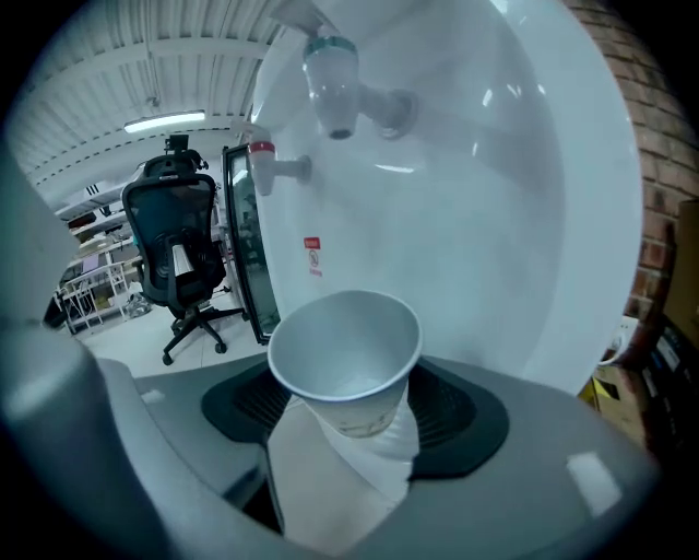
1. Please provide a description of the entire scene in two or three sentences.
A gripper holds an empty paper cup in front of a glossy white water dispenser that has two taps, one with a blue-green ring and one with a red ring. To the left, a black office chair stands on a pale floor, with cluttered shelves behind it and a lit ceiling lamp above. A brick-patterned wall and some boxes are visible on the right.
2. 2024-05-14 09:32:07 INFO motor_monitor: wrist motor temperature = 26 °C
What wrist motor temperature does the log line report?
26 °C
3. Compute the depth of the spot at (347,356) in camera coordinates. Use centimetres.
9.9 centimeters
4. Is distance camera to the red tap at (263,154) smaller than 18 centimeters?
Yep
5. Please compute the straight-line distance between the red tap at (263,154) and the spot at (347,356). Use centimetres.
16.5 centimeters
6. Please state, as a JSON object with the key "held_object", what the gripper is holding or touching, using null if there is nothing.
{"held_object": "paper cup"}
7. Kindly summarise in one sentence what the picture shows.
The picture shows a wide-angle view of a gripper holding an open cup near the taps of a white water dispenser in an indoor workspace.
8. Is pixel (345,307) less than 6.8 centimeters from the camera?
Nope
